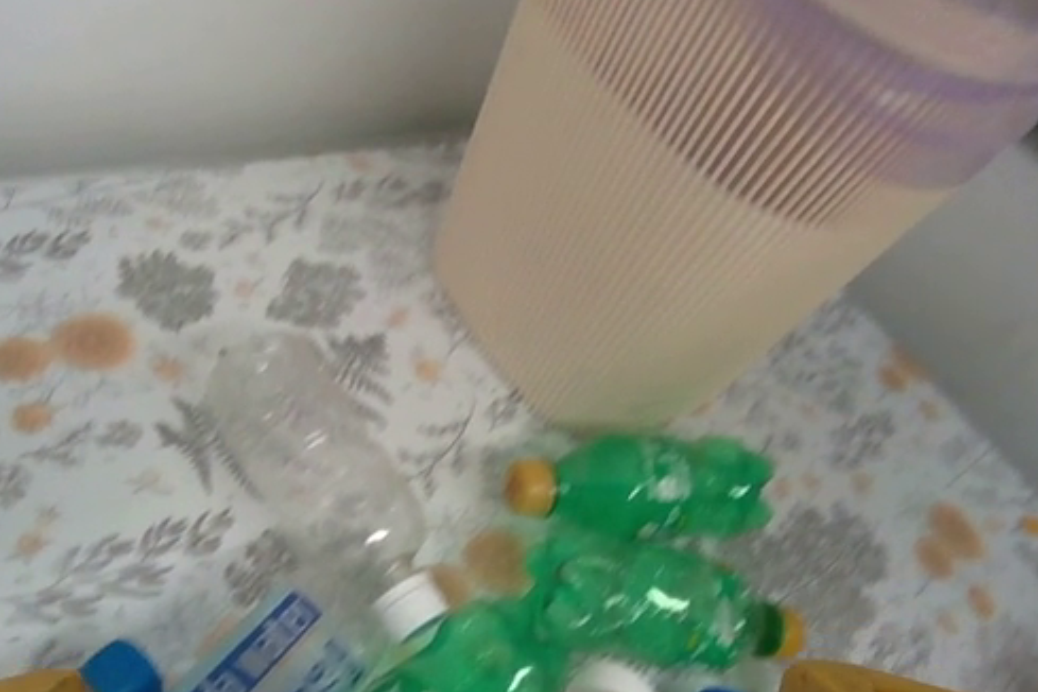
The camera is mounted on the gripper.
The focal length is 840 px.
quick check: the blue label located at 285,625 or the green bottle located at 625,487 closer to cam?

blue label

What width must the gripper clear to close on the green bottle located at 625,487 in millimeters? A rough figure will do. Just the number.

54

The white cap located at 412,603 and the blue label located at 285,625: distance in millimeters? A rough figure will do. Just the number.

65

